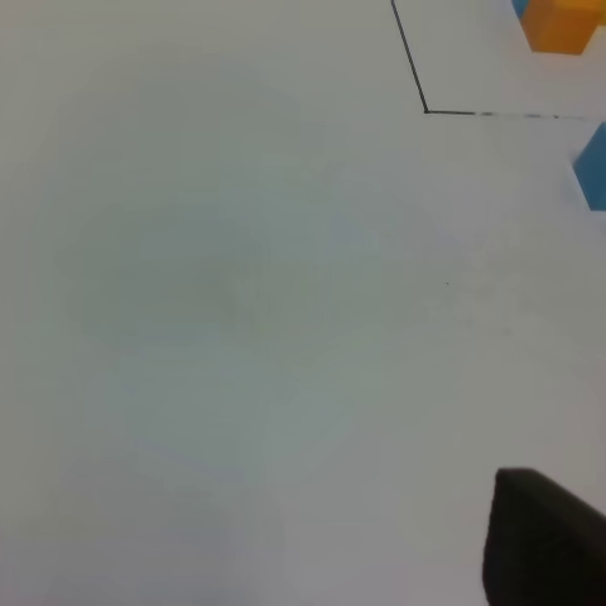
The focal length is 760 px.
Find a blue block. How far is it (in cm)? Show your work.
Position in the image: (600, 164)
Endpoints: (599, 128), (599, 210)
Span in pixels = 210 − 128 = 82 px
Physical span ≈ 5.0 cm
Distance from the camera = focal length × physical span / span in pixels = 760 × 5.0 / 82 = 46.3 cm
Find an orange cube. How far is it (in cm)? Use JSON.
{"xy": [557, 25], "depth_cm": 54.9}
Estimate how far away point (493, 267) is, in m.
0.449
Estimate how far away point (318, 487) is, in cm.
36.3
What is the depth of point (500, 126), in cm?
51.6
